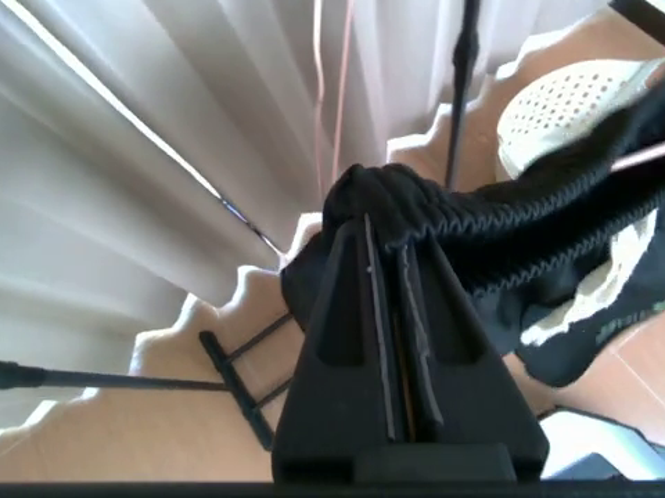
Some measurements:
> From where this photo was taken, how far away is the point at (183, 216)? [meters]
0.957 meters
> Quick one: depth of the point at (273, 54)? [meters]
0.737 meters
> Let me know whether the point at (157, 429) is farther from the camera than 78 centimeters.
yep
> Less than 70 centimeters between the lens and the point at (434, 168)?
nope
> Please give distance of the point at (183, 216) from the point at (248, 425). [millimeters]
677 millimeters
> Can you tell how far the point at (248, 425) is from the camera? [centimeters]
130.2 centimeters
